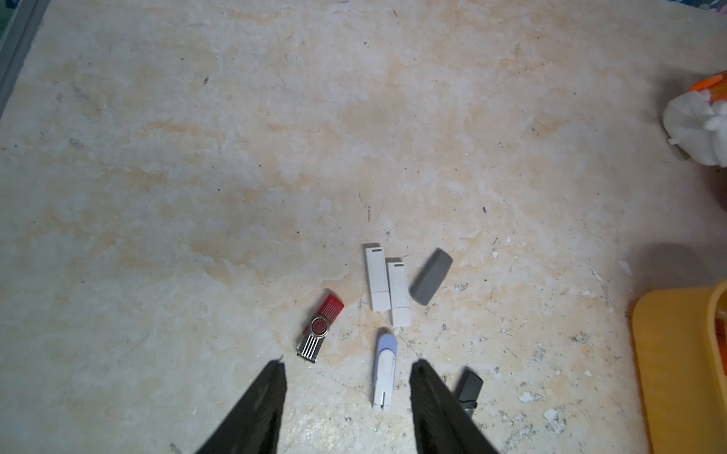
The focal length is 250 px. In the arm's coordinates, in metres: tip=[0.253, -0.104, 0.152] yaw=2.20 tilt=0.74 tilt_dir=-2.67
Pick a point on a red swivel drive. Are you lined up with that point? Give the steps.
Red swivel drive: at (320, 326)
Spot straight below the gripper: (331, 331)
Error right in the picture ≈ -0.010 m
Error up in the picture ≈ 0.003 m
Picture right, in the arm's axes = (cos(yaw), sin(yaw)) = (cos(2.20), sin(2.20)) = (-0.589, 0.808)
Picture up, in the arm's axes = (-sin(yaw), cos(yaw)) = (-0.808, -0.589)
Move = error right * picture right + error up * picture up = -0.010 * (-0.589, 0.808) + 0.003 * (-0.808, -0.589) = (0.003, -0.010) m
New position = tip + move = (0.253, -0.104) + (0.003, -0.010) = (0.256, -0.114) m
Length of the move = sqrt(0.003^2 + (-0.010)^2) = 0.010 m
Lined up (within 0.02 m)? 0.010 < 0.02, so yes
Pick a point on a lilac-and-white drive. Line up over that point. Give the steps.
Lilac-and-white drive: at (384, 373)
Spot straight below the gripper: (331, 331)
Error right in the picture ≈ 0.046 m
Error up in the picture ≈ -0.034 m
Picture right, in the arm's axes = (cos(yaw), sin(yaw)) = (cos(2.20), sin(2.20)) = (-0.589, 0.808)
Picture up, in the arm's axes = (-sin(yaw), cos(yaw)) = (-0.808, -0.589)
Move = error right * picture right + error up * picture up = 0.046 * (-0.589, 0.808) + (-0.034) * (-0.808, -0.589) = (0.000, 0.057) m
New position = tip + move = (0.253, -0.104) + (0.000, 0.057) = (0.253, -0.047) m
Length of the move = sqrt(0.000^2 + 0.057^2) = 0.057 m
Lined up to begin with (within 0.02 m)? 0.057 >= 0.02, so no
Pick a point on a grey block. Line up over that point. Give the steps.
Grey block: at (432, 277)
Spot straight below the gripper: (331, 331)
Error right in the picture ≈ 0.096 m
Error up in the picture ≈ 0.044 m
Picture right, in the arm's axes = (cos(yaw), sin(yaw)) = (cos(2.20), sin(2.20)) = (-0.589, 0.808)
Picture up, in the arm's axes = (-sin(yaw), cos(yaw)) = (-0.808, -0.589)
Move = error right * picture right + error up * picture up = 0.096 * (-0.589, 0.808) + 0.044 * (-0.808, -0.589) = (-0.092, 0.052) m
New position = tip + move = (0.253, -0.104) + (-0.092, 0.052) = (0.161, -0.052) m
Length of the move = sqrt((-0.092)^2 + 0.052^2) = 0.106 m
Lined up to begin with (within 0.02 m)? 0.106 >= 0.02, so no
